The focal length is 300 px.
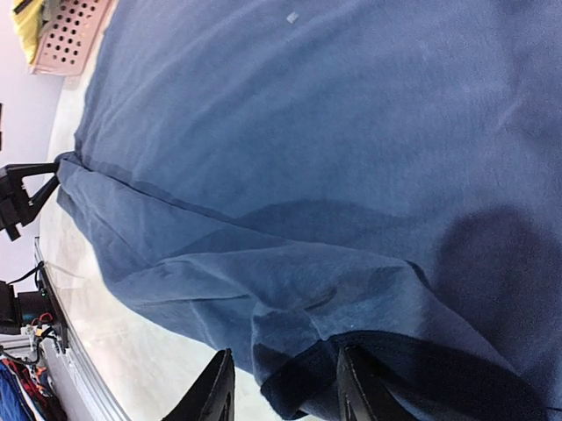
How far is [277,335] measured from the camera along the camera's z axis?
0.365ft

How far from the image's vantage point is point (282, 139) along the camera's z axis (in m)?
0.132

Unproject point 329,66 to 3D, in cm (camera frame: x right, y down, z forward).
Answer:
(2.1, -6.2, 11.9)

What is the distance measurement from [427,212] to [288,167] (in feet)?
0.202

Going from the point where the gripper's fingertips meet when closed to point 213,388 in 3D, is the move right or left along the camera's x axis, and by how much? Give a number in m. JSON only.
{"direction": "left", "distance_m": 0.019}

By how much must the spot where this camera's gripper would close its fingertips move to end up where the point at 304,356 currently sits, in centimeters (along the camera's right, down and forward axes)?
(0.7, 0.4, 1.3)

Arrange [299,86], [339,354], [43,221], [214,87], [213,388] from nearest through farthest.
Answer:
[213,388] < [339,354] < [299,86] < [214,87] < [43,221]

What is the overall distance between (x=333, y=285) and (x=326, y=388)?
0.144 ft

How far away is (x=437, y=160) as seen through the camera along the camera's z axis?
9.4 centimetres

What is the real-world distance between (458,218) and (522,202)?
0.024 metres

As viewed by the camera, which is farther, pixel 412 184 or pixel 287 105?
pixel 287 105

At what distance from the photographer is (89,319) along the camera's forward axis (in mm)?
286

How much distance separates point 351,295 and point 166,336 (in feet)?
0.485

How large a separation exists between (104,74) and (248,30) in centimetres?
24.2

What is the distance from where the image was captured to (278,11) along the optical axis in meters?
0.137

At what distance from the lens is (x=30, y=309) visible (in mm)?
360

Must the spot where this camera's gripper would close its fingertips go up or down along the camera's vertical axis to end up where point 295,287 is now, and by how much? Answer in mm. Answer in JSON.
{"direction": "up", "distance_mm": 25}

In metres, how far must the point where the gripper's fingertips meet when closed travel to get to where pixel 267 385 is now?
0.025

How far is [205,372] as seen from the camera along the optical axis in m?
0.076

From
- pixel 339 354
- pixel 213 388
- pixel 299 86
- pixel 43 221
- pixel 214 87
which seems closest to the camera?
pixel 213 388

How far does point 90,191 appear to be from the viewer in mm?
229

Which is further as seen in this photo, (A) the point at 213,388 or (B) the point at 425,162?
(B) the point at 425,162

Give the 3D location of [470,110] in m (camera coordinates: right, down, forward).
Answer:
(0.066, -0.035, 0.087)

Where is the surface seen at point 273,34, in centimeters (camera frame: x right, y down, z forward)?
(-0.5, -9.1, 13.8)

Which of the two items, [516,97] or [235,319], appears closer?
[516,97]

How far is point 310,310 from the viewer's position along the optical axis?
0.105 metres

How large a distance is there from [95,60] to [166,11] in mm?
205
